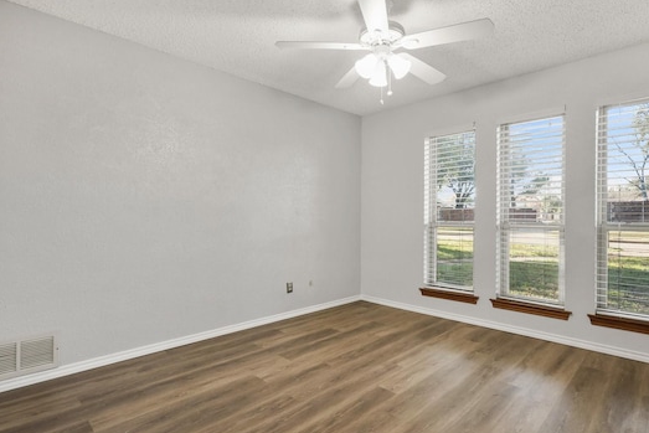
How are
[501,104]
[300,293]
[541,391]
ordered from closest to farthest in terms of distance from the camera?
[541,391] → [501,104] → [300,293]

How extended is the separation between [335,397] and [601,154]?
3.10 meters

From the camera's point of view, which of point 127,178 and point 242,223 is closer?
point 127,178

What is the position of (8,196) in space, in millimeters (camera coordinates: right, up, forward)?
(-2196, 137, 2704)

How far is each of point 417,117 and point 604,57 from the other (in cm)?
204

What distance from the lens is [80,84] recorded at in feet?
9.79

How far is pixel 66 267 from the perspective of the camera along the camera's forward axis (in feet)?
9.60

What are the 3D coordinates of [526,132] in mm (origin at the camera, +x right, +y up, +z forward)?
(2133, 887, 3608)

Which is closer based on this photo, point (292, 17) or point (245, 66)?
point (292, 17)

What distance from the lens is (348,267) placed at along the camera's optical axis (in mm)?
5104

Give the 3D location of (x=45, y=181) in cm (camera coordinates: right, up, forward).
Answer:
(-205, 26, 284)

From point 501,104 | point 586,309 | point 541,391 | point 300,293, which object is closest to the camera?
point 541,391

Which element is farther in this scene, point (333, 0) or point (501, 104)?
point (501, 104)

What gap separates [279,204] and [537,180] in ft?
9.32

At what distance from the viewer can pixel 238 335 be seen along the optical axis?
3749 mm

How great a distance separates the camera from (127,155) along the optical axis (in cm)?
321

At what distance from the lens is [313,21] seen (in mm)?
2761

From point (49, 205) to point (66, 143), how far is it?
488 millimetres

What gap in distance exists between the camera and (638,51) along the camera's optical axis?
287 centimetres

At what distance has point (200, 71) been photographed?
3643mm

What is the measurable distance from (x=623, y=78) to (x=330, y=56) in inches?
103

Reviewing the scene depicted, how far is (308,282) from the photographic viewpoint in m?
4.60

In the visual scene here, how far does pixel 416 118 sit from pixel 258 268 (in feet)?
9.00
